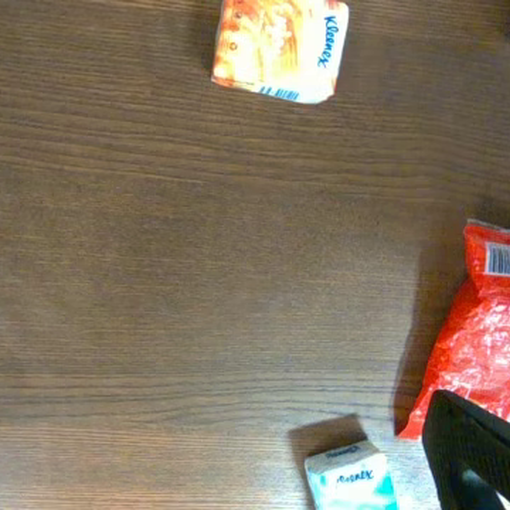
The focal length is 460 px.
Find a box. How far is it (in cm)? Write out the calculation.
Position in the image: (281, 36)
Opposite edges: (219, 35), (340, 55)
Apparent size = √((340 - 219)² + (55 - 35)²) = 123 px
True size ≈ 7.3 cm
Depth = focal length × true size / apparent size = 460 × 7.3 / 123 = 27.3 cm
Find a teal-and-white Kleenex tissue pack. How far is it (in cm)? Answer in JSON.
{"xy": [347, 472], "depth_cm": 31.1}
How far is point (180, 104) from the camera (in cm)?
29.5
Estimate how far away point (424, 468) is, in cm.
34.7
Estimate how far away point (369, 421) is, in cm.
33.7
